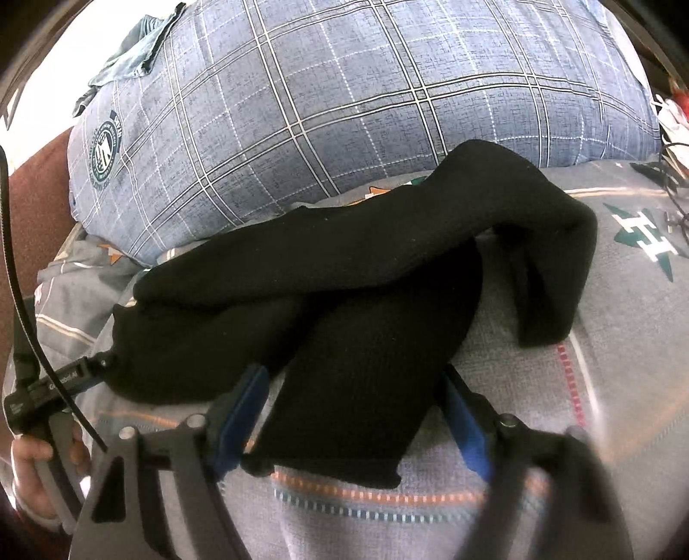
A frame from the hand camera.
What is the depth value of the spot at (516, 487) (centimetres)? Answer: 4.3 cm
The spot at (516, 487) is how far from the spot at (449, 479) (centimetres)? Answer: 5.5 cm
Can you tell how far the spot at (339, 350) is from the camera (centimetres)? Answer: 10.5 cm
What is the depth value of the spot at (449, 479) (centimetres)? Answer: 8.8 cm
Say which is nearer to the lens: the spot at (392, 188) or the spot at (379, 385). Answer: the spot at (379, 385)
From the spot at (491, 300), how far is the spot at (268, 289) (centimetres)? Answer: 13.0 cm
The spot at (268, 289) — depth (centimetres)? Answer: 15.1 cm
